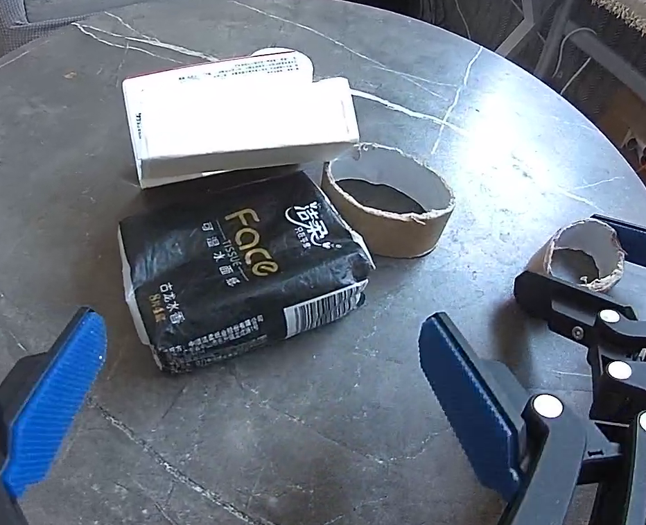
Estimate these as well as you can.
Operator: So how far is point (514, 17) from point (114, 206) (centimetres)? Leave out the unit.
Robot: 142.9
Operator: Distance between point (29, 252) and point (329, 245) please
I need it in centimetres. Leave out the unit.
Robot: 11.7
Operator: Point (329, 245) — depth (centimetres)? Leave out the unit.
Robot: 14.1
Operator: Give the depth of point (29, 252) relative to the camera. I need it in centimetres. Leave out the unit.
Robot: 14.0
